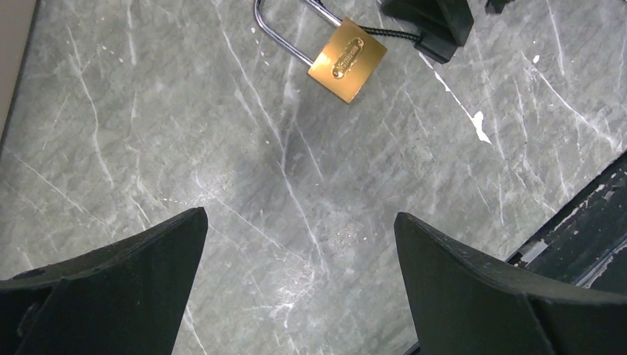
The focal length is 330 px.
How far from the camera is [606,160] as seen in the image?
1.089 feet

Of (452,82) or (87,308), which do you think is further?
(452,82)

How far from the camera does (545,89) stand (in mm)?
317

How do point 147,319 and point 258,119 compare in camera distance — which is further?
point 258,119

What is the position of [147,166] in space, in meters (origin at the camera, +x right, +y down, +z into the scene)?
(-0.143, -0.010, 0.285)

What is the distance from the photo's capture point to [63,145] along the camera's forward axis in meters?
0.28

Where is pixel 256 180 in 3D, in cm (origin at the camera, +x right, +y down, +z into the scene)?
(-5.0, 0.2, 29.6)

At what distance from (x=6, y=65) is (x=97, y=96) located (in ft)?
0.19

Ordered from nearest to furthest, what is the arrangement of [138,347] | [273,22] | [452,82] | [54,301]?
[54,301] < [138,347] < [273,22] < [452,82]

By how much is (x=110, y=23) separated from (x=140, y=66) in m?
0.04

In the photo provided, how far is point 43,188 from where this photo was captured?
27.7 centimetres

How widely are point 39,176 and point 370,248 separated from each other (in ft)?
0.96

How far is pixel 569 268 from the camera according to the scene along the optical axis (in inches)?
13.32

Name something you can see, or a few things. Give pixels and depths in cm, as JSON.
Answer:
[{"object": "padlock", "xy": [347, 59], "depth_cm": 28.0}]

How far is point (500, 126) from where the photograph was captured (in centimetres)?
31.6

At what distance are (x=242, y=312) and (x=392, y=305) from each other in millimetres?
143

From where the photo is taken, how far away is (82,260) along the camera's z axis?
0.286ft

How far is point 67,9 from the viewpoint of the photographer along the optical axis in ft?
0.87
